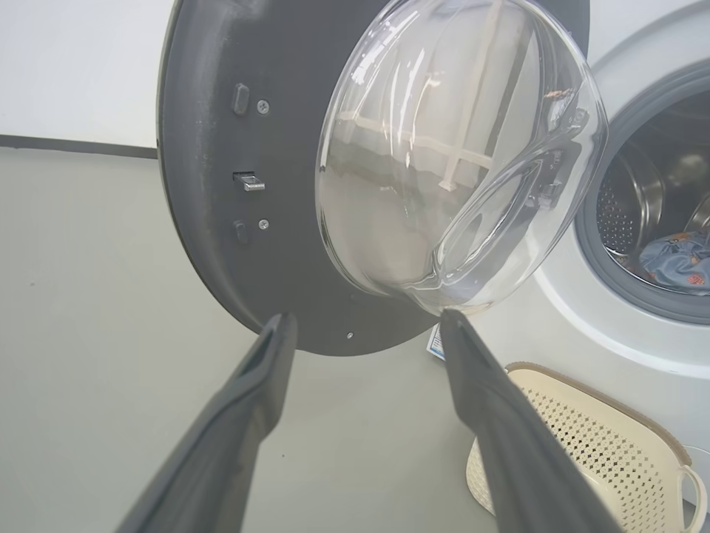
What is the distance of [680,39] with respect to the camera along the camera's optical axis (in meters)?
0.364

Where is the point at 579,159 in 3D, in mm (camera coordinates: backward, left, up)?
(-323, -212, 101)

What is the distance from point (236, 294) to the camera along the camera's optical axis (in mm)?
273

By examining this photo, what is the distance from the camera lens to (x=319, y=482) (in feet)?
1.726

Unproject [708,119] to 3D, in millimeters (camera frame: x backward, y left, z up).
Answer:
(-573, -630, 263)

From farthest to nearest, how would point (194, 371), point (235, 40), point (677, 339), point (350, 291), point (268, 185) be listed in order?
point (194, 371) → point (677, 339) → point (350, 291) → point (268, 185) → point (235, 40)

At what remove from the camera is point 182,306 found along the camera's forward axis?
795 millimetres

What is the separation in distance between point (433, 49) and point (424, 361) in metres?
0.638

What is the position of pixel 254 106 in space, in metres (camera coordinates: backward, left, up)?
(-0.209, 0.058, 0.092)

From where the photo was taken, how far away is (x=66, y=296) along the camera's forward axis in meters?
0.768

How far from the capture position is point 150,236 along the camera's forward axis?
101.9 centimetres

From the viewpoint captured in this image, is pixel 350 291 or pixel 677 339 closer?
pixel 350 291

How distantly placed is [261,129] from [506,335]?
0.560 meters

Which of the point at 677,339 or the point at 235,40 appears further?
the point at 677,339

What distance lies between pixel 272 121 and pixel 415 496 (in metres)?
0.540

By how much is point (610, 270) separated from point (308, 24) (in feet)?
1.723

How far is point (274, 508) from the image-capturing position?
0.488m

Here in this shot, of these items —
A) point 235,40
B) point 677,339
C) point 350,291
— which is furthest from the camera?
point 677,339

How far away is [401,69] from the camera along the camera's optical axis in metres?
0.238

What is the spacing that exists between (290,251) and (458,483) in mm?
485

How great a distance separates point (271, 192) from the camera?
0.808ft

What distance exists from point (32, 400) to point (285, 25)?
0.681 meters

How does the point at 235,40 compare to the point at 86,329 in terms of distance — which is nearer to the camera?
the point at 235,40
